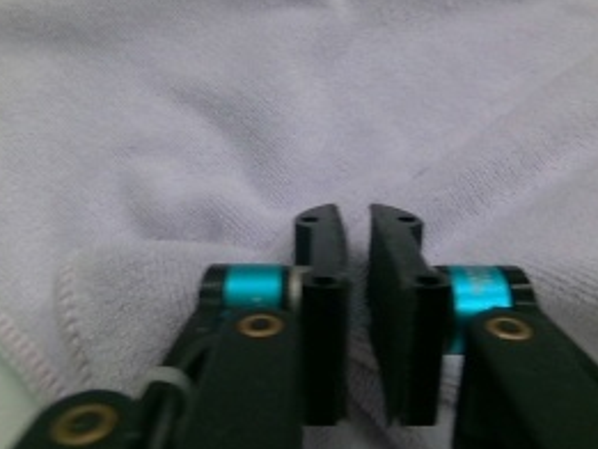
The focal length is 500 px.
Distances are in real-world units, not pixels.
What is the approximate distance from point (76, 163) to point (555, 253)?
127mm

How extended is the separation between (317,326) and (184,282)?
1.09 inches

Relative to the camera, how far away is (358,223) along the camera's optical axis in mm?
125

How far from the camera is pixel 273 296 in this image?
0.263 ft

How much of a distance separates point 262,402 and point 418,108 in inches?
5.18

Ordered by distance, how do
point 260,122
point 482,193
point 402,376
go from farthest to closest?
point 260,122 > point 482,193 > point 402,376

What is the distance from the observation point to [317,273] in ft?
0.267

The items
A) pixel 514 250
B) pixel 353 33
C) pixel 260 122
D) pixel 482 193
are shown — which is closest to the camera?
pixel 514 250

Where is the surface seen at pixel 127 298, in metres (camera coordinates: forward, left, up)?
(0.092, 0.031, -0.014)

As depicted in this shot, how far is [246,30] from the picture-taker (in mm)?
175

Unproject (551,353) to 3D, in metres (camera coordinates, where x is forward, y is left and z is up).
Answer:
(0.064, -0.033, -0.017)

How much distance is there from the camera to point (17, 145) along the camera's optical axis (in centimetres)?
14.9

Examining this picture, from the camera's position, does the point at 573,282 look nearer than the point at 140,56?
Yes

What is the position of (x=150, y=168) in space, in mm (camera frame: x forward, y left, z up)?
(139, 41, 16)

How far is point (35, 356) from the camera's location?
0.099m

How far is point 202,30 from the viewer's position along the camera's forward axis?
17.4 cm

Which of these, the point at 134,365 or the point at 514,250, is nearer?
the point at 134,365

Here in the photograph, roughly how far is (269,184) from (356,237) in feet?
0.113

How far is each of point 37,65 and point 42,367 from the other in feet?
0.363

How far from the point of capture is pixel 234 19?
17.7 centimetres

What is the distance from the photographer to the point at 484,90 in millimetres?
169

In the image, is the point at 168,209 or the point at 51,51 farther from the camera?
the point at 51,51

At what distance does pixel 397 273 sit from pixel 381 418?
3.2 cm
